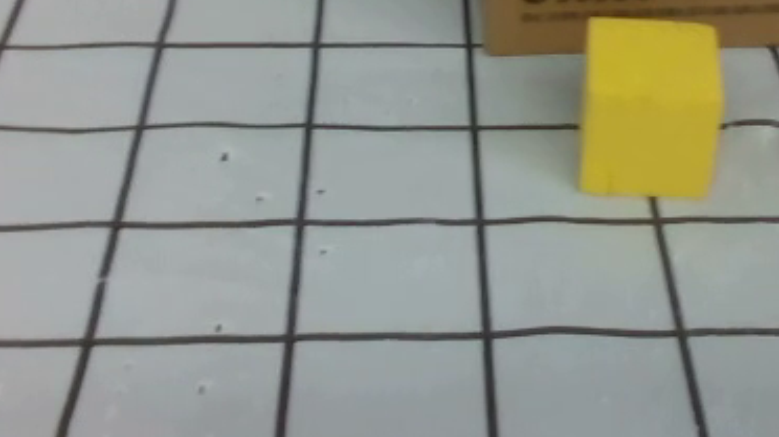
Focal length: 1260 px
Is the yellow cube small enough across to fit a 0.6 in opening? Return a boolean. false
